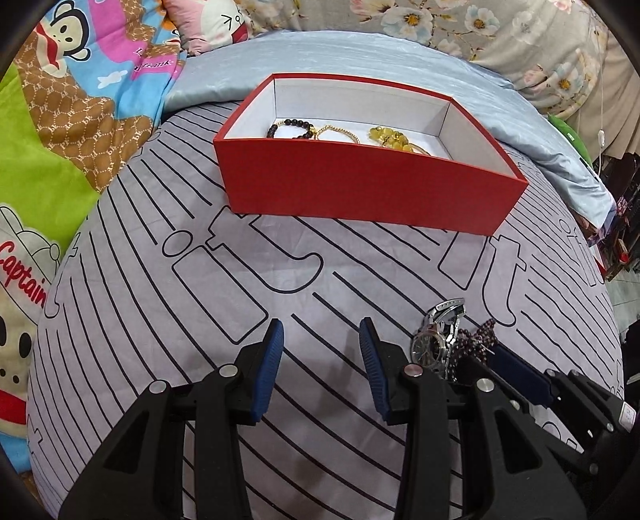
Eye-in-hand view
Query: What is the distance between the camera and pixel [157, 284]?
Result: Around 14.3 cm.
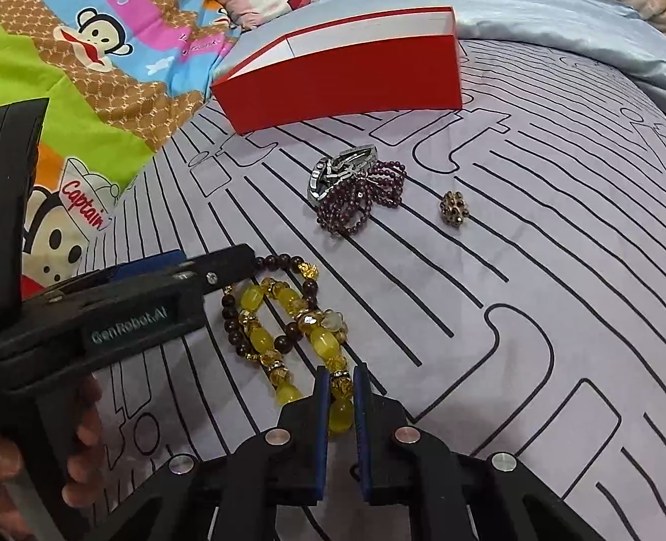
Query: What is the distance between the camera and pixel [271, 224]?
Result: Around 19.8 cm.
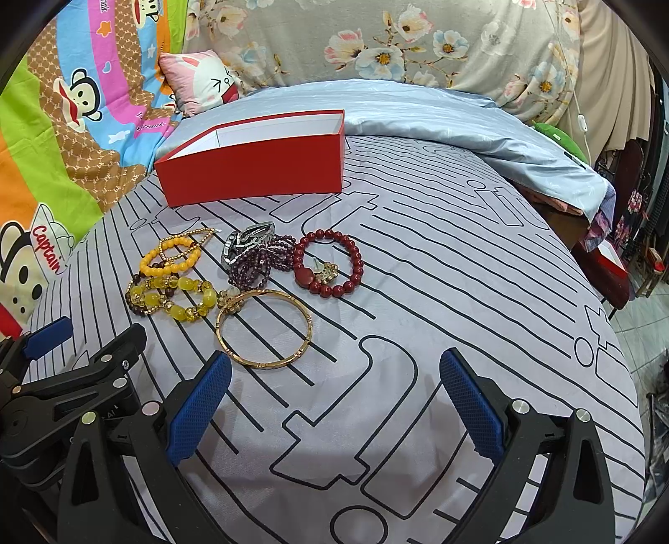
Query: What is the distance between the camera and pixel [359, 85]?
Result: Around 86.0 cm.
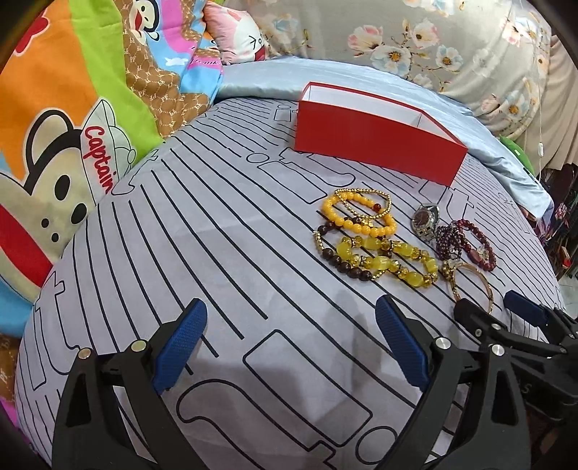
Query: What is the distance between the camera and pixel [351, 385]?
Result: Around 9.8 cm.
